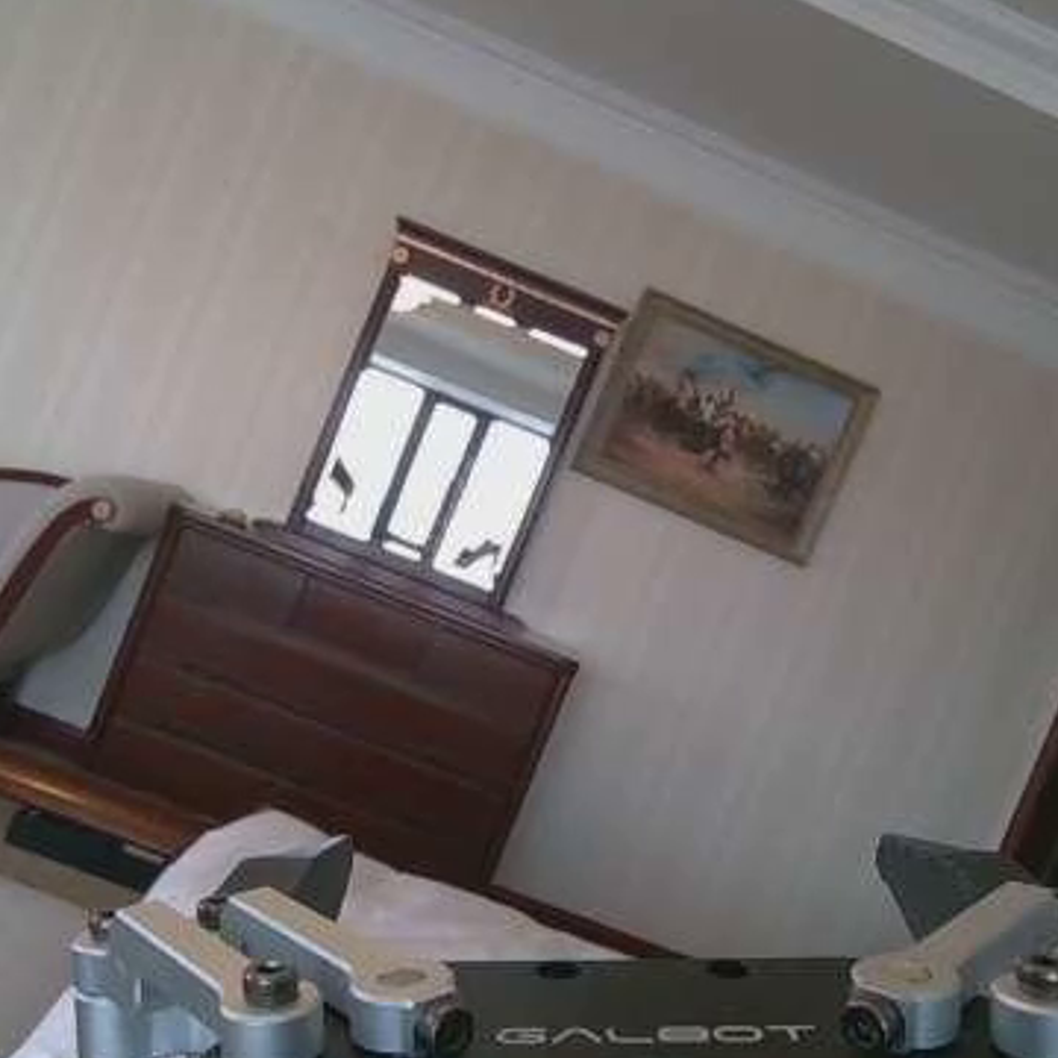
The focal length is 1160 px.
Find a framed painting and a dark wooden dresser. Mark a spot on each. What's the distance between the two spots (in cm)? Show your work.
Framed painting: pixel (718, 424), depth ≈ 363.3 cm
Dark wooden dresser: pixel (295, 680), depth ≈ 311.1 cm
Difference in the image plane ≈ 142.8 cm
Depth difference = 363.3 - 311.1 = 52.2 cm
Total distance = √(difference in the image plane² + depth difference²) = √(142.8² + 52.2²) = 152.0 cm
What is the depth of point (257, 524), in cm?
339.1
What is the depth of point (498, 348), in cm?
353.5
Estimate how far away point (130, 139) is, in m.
3.45
